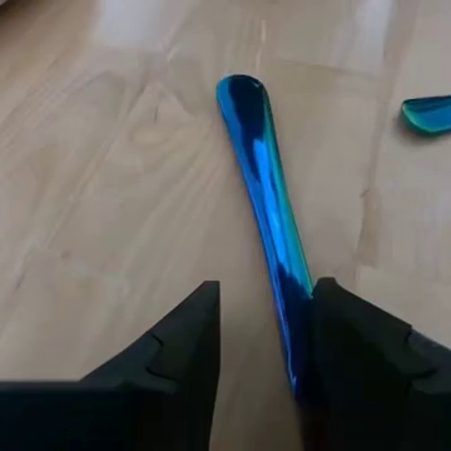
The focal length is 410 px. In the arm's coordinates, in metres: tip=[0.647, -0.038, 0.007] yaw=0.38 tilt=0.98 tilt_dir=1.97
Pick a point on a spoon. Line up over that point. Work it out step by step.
Spoon: pixel (439, 114)
Going straight down, the gripper lands at: (264, 296)
Error right in the picture ~ 0.062 m
Error up in the picture ~ 0.060 m
Picture right, in the arm's axes = (cos(yaw), sin(yaw)) = (cos(0.38), sin(0.38)) = (0.929, 0.371)
Picture up, in the arm's axes = (-sin(yaw), cos(yaw)) = (-0.371, 0.929)
Move = error right * picture right + error up * picture up = 0.062 * (0.929, 0.371) + 0.060 * (-0.371, 0.929) = (0.035, 0.079) m
Goal = tip + move = (0.647, -0.038) + (0.035, 0.079) = (0.682, 0.041) m
Distance to move = sqrt(0.035**2 + 0.079**2) = 0.086 m
Lined up already (within 0.02 m)? 0.086 >= 0.02, so no
